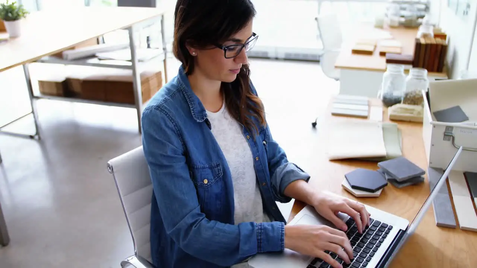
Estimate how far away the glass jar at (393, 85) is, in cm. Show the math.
Opposite edges: (393, 64), (390, 106)
Actual span ≈ 19.9 cm
Span in pixels = sqrt((393 - 390)^2 + (106 - 64)^2) = 42 px
Focal length ≈ 410 px
Depth = focal length * actual span / span in pixels = 410 * 19.9 / 42 = 194.3 cm
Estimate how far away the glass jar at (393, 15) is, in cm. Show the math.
Opposite edges: (393, 3), (393, 26)
Actual span ≈ 21.9 cm
Span in pixels = 26 - 3 = 23 px
Depth = focal length * actual span / span in pixels = 410 * 21.9 / 23 = 390.4 cm
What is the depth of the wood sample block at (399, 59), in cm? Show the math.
Opposite edges: (385, 58), (413, 59)
Actual span ≈ 17.7 cm
Span in pixels = sqrt((413 - 385)^2 + (59 - 58)^2) = 28 px
Depth = focal length * actual span / span in pixels = 410 * 17.7 / 28 = 259.2 cm
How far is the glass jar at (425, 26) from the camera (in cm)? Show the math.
Opposite edges: (428, 14), (416, 37)
Actual span ≈ 17.7 cm
Span in pixels = sqrt((428 - 416)^2 + (37 - 14)^2) = 26 px
Depth = focal length * actual span / span in pixels = 410 * 17.7 / 26 = 279.1 cm
